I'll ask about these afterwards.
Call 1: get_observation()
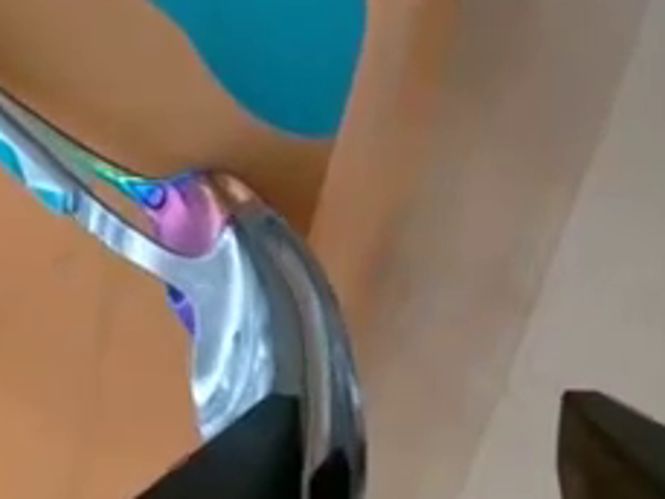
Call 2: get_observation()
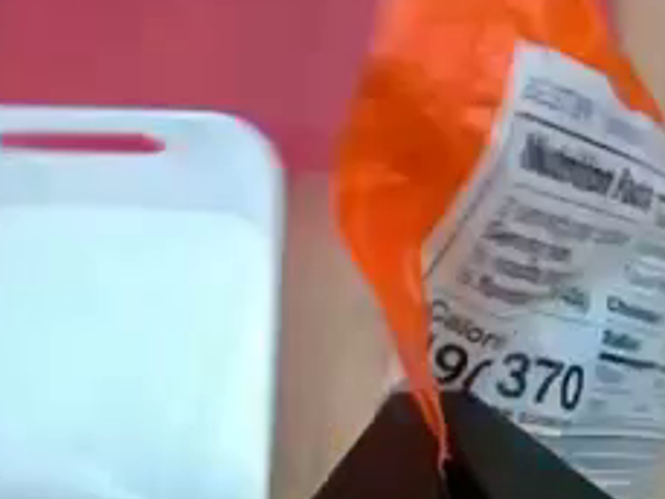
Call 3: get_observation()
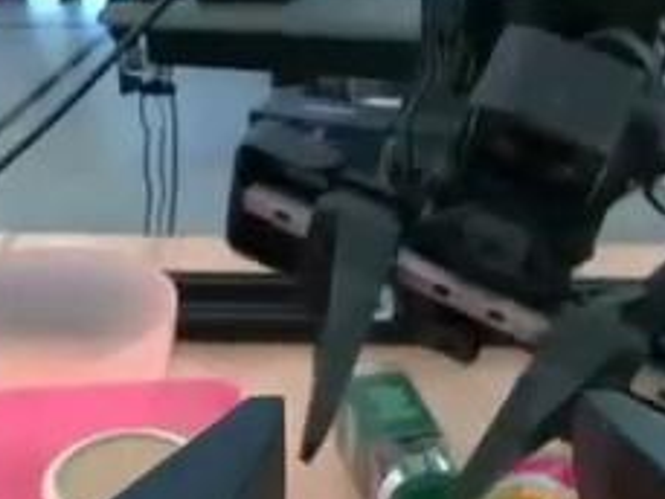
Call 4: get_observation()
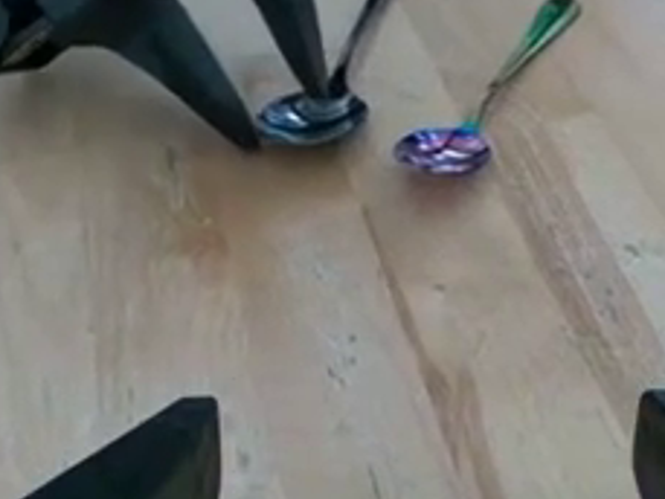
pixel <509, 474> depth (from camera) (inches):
9.8
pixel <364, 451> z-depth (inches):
10.2
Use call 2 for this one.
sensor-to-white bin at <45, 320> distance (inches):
13.9
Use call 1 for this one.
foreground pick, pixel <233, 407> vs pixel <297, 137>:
pixel <233, 407>
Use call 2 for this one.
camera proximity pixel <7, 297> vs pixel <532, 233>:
pixel <532, 233>
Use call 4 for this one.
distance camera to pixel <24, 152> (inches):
14.0
